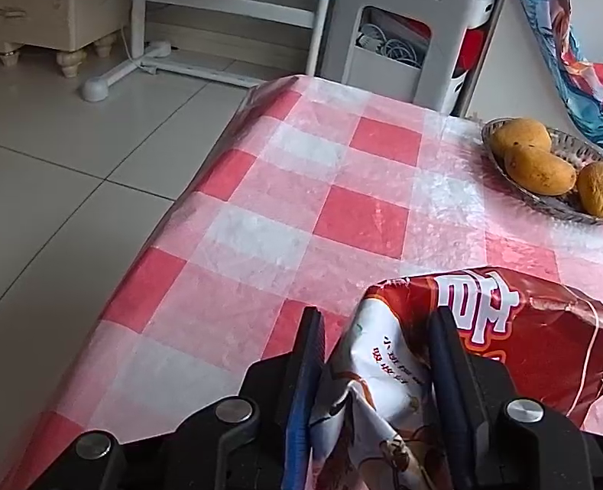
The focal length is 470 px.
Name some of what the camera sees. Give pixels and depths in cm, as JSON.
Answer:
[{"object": "red snack bag", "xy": [497, 341], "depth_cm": 12.5}, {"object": "checked desk", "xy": [299, 196], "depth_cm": 31.1}]

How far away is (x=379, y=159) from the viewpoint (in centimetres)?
36.0

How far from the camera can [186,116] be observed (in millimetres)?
1219

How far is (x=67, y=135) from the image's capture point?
1.071m

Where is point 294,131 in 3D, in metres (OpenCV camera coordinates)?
(-0.006, -0.089, 0.367)

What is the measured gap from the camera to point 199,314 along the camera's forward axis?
0.229 m

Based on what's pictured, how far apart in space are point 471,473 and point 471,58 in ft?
4.074

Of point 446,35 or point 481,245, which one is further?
point 446,35

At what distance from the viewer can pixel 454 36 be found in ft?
3.291

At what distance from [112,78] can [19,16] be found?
415 mm

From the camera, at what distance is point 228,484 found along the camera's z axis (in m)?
0.068

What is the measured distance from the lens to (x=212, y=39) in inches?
57.63

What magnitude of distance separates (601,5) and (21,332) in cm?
143.9

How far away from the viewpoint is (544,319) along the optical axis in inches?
4.90

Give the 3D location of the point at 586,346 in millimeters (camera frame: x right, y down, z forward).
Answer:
(88, 34, 126)

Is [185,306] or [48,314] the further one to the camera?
[48,314]

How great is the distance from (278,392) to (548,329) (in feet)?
0.282

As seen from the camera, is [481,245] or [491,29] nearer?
[481,245]
